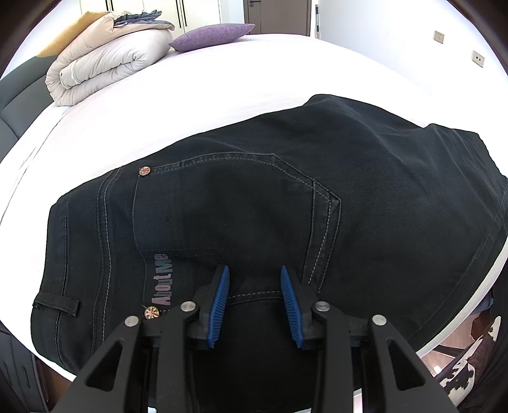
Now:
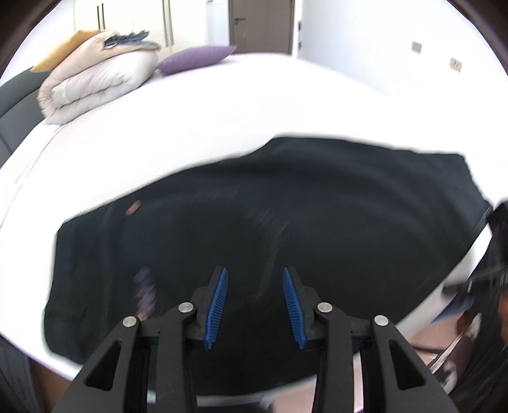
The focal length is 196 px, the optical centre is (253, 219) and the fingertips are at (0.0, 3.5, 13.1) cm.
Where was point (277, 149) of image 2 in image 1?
[320, 101]
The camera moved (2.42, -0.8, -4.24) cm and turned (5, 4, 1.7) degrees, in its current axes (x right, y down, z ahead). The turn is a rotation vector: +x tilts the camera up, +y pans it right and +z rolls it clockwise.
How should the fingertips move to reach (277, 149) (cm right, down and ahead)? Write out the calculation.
Same point in image 1: (320, 101)
Lens distortion: too large to triangulate
Depth: about 24.0 cm
Right of the camera: about 3.1 cm
Down from the camera: about -9.1 cm
Offset = (right, down, depth) - fingertips = (3.1, -9.1, 24.0) - (0.0, 3.5, 13.1) = (3.1, -12.6, 10.9) cm
Is that point where the fingertips would close? no
